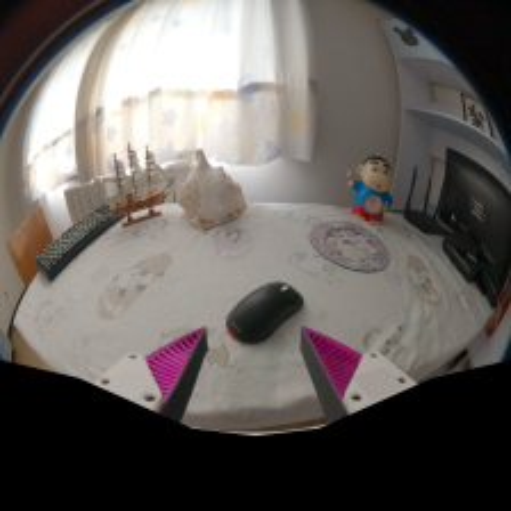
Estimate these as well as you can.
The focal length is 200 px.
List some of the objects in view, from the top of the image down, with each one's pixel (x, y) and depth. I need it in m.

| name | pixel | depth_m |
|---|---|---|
| wooden model ship | [147, 188] | 0.499 |
| cartoon boy figurine | [372, 192] | 0.522 |
| white conch shell | [208, 197] | 0.471 |
| purple round mat | [352, 247] | 0.449 |
| black computer mouse | [261, 313] | 0.263 |

